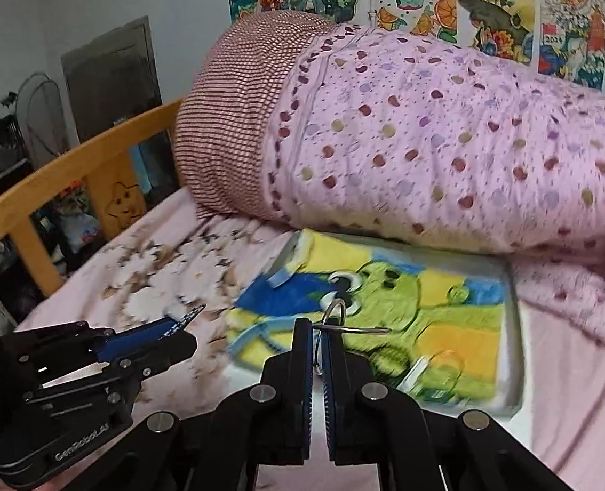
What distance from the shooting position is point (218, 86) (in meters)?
0.55

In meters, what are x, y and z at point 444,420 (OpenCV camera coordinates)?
(0.035, 0.044, 0.067)

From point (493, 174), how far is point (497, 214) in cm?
4.8

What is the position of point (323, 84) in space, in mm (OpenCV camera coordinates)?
(31, -258, 480)

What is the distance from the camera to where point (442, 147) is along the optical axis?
1.241 ft

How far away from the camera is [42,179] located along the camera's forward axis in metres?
0.42

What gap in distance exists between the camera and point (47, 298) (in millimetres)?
462

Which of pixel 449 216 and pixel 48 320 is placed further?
pixel 48 320

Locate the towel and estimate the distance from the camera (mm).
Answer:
(405,294), 453 mm

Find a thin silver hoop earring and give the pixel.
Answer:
[336, 316]

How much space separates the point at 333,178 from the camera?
0.45 metres

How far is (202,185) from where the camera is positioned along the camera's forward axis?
23.46 inches

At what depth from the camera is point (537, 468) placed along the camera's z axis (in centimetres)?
4.1

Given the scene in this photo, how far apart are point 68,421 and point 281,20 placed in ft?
2.46

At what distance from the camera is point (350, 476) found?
0.879 feet

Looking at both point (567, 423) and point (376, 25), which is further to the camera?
point (376, 25)

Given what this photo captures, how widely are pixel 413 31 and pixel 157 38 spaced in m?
1.11

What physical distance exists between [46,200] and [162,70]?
1.14 m
